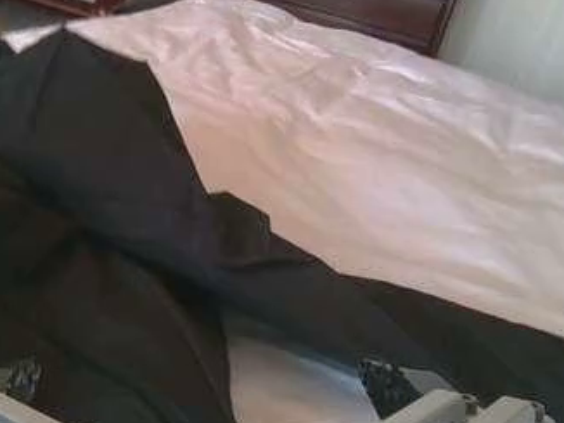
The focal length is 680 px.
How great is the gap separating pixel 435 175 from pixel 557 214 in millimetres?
147

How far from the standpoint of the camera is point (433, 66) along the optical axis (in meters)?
1.652

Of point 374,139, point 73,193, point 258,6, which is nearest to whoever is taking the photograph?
point 73,193

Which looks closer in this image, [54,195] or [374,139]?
[54,195]

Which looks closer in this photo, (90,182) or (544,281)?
(90,182)

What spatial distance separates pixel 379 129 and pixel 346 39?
2.519 ft

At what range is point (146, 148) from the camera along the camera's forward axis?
0.503 m

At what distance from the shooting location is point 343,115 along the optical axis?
106.7 cm

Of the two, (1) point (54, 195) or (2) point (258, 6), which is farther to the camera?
(2) point (258, 6)

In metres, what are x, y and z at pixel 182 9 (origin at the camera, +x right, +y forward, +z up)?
(-0.229, 1.545, 0.464)

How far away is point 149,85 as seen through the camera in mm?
560

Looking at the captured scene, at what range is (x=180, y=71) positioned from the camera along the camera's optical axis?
1047 millimetres

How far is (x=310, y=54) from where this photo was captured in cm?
145.2

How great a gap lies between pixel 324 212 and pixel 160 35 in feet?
2.156

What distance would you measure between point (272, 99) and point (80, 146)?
1.871ft

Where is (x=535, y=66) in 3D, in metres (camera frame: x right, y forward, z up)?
(1.228, 3.585, 0.713)

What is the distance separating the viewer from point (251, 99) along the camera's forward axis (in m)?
1.008

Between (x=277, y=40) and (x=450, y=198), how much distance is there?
31.00 inches

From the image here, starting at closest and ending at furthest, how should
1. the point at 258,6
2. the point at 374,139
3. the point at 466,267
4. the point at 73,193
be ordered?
the point at 73,193
the point at 466,267
the point at 374,139
the point at 258,6

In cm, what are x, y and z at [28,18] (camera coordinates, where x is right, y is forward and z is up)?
(-146.1, 374.8, 112.3)

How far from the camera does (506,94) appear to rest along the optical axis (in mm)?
1616

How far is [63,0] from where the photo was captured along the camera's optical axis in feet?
10.841

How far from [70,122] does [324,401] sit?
28.0cm
